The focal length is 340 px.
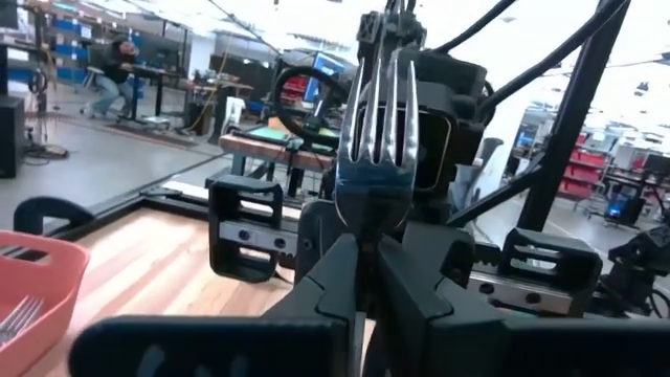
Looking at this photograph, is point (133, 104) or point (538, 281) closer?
point (538, 281)

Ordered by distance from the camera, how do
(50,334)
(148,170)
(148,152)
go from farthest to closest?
1. (148,152)
2. (148,170)
3. (50,334)

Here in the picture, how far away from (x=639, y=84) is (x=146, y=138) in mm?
6338

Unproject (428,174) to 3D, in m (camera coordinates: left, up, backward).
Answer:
(-0.047, 0.009, -0.175)

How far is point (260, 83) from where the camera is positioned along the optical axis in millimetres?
4629

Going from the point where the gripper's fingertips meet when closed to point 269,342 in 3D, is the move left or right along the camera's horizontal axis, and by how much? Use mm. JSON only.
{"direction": "left", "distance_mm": 17}

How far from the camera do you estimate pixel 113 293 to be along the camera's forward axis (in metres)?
0.397

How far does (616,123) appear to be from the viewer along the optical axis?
433.1 cm

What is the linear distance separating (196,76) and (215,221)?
208.12 inches

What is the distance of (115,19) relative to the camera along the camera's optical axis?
4.453 m

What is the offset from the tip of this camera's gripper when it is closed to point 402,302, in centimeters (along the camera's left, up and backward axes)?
(-0.4, -0.4, 3.8)

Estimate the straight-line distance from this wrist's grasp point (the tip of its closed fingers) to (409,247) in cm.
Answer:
4.0

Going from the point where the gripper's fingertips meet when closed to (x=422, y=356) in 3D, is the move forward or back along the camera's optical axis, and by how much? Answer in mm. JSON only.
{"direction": "back", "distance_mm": 48}

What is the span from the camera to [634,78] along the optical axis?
412.7cm

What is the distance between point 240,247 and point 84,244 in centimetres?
41.9

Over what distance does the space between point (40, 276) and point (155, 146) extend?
14.892 ft

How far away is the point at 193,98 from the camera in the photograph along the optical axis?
193.04 inches

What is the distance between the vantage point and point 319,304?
6.2 centimetres

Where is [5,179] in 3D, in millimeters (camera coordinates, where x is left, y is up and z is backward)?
(2554, 91, -2586)

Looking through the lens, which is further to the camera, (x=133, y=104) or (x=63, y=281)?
(x=133, y=104)

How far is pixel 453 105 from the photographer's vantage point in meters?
0.167

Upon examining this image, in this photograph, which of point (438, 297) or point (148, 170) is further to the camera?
point (148, 170)

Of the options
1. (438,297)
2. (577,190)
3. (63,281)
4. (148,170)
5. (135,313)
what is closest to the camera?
(438,297)

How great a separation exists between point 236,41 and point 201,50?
0.520 m

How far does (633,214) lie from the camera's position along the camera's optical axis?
4.379m

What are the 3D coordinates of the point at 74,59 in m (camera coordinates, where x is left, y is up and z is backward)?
(3.510, 1.768, -4.481)

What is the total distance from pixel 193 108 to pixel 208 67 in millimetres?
635
